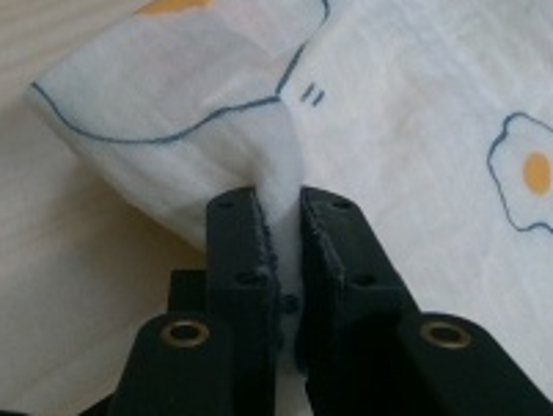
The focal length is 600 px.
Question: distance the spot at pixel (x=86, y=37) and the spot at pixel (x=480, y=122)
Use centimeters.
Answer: 10.0 centimeters.

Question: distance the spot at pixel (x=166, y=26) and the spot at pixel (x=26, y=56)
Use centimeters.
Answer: 6.6 centimeters.

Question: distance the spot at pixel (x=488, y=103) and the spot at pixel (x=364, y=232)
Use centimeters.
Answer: 7.1 centimeters.

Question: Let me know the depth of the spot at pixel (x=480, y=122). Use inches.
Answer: 5.5 inches.

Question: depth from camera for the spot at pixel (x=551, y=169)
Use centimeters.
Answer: 14.6 centimeters.

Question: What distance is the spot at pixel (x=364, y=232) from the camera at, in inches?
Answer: 3.5 inches.

